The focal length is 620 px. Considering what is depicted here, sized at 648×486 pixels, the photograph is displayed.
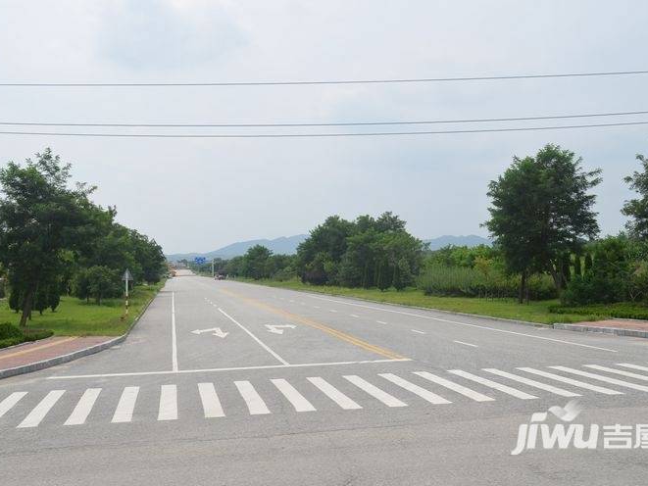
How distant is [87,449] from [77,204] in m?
19.7

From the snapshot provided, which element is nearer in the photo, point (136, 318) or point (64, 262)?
point (64, 262)

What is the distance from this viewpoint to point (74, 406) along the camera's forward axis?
33.5 feet

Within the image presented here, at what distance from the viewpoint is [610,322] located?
23.6 metres

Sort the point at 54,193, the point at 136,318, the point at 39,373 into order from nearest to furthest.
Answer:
the point at 39,373 → the point at 54,193 → the point at 136,318

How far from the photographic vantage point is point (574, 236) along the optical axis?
108 feet

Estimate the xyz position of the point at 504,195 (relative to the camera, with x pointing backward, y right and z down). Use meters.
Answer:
(-33.62, 9.76, -2.57)

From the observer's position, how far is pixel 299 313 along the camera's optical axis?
3342cm

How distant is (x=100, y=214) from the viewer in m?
39.7

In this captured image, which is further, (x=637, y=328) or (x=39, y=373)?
(x=637, y=328)

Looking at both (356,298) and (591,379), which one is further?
(356,298)

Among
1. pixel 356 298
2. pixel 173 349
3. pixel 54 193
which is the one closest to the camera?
pixel 173 349

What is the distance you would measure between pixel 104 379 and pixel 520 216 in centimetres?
2555

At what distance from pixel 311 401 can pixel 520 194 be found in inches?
1034

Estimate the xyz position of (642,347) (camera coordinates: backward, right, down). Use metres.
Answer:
(-16.92, 8.69, 2.85)

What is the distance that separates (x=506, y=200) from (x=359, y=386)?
24748mm

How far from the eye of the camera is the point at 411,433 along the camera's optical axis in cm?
773

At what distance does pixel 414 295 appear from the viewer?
173ft

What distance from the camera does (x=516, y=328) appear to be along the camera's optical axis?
23620mm

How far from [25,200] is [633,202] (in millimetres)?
26593

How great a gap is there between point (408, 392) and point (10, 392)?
7.42m

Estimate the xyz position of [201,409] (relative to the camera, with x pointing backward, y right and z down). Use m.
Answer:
(-9.64, -1.89, 2.57)

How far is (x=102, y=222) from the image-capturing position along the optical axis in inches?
1066
